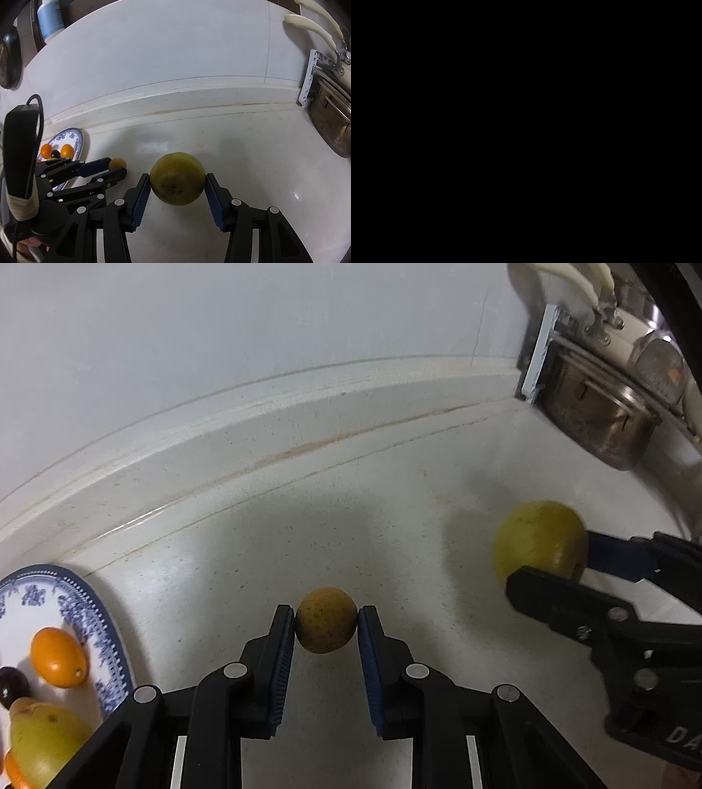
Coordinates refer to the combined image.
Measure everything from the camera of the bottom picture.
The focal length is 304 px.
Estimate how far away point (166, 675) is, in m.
0.12
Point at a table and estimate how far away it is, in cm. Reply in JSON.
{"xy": [428, 499], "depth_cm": 20.1}
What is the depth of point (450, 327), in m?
0.23
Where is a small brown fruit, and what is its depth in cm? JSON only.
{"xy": [327, 620], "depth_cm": 11.0}
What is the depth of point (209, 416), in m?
0.18
